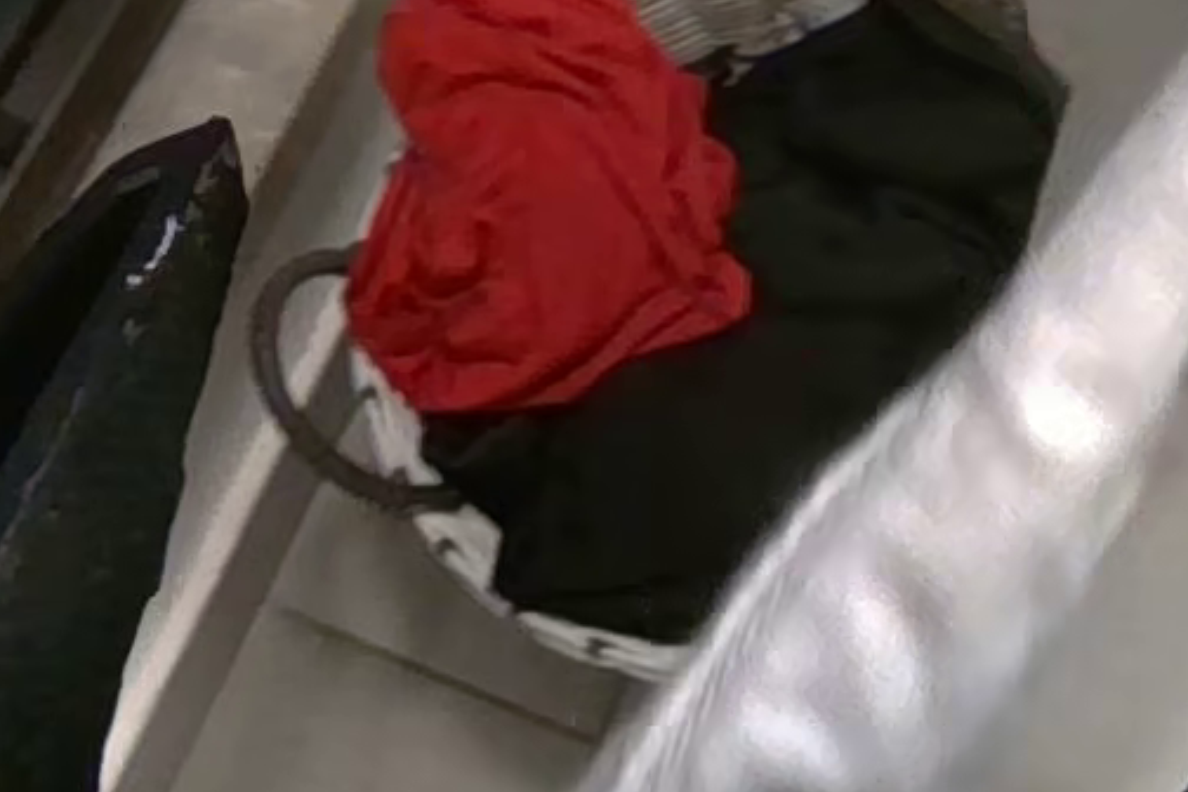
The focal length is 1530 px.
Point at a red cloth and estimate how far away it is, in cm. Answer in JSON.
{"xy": [550, 267], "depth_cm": 64.5}
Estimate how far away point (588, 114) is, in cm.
65.4
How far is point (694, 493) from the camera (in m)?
0.633
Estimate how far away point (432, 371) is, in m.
0.678
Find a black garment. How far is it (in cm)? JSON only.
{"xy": [887, 126], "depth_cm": 68.9}
